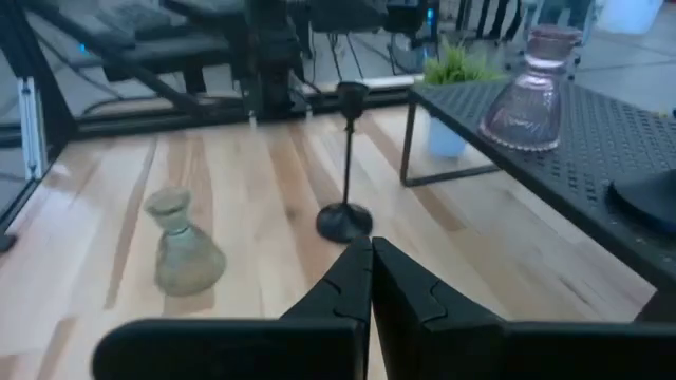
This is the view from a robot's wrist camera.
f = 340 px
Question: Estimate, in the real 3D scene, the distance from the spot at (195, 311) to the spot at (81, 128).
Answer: Just about 45.1 cm.

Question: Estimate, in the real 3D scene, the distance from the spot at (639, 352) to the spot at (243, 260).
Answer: Just about 35.9 cm.

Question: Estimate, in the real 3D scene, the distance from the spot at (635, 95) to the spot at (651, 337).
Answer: Just about 412.6 cm.

